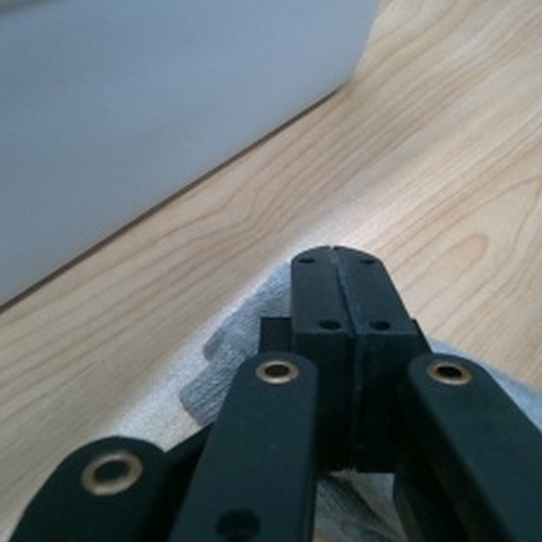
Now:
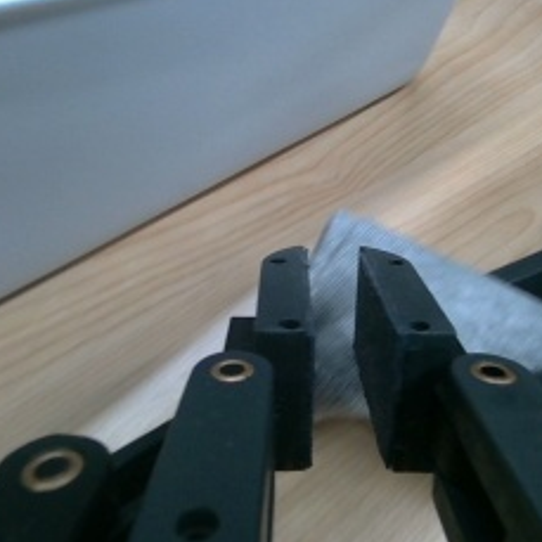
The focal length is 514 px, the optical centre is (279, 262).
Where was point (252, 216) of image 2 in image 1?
[140, 281]
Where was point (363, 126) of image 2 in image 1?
[286, 146]
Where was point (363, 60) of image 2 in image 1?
[270, 74]
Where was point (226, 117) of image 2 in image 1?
[79, 174]
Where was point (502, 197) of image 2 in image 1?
[451, 221]
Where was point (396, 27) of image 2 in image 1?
[308, 30]
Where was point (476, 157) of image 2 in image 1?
[421, 172]
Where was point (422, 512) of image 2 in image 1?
out of view
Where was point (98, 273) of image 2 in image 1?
out of view
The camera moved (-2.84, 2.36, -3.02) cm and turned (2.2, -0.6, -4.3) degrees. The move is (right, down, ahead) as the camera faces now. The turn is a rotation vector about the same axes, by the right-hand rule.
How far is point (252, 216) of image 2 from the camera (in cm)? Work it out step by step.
Match in image 1: (140, 281)
Lens distortion: small
Without the rotation = (140, 281) rotated by (-2.2, 0.6, 4.3) degrees = (144, 290)
Disparity in x = 144 - 252 = -108 px
Pixels from centre = 144 - 279 = -135 px
Depth = (focal length · move right - pixels from centre · move ahead) / disparity = (514 · (-2.84) - (-135) · (-3.02)) / (-108) = (-1459.76 - 407.7) / (-108) = -1867.46 / (-108) = 17.3 cm
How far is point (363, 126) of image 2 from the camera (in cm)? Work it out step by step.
Match in image 1: (286, 146)
Lens distortion: small
Without the rotation = (286, 146) rotated by (-2.2, 0.6, 4.3) degrees = (299, 168)
Disparity in x = 299 - 363 = -64 px
Pixels from centre = 299 - 279 = 20 px
Depth = (focal length · move right - pixels from centre · move ahead) / disparity = (514 · (-2.84) - 20 · (-3.02)) / (-64) = (-1459.76 - (-60.4)) / (-64) = -1399.36 / (-64) = 21.9 cm
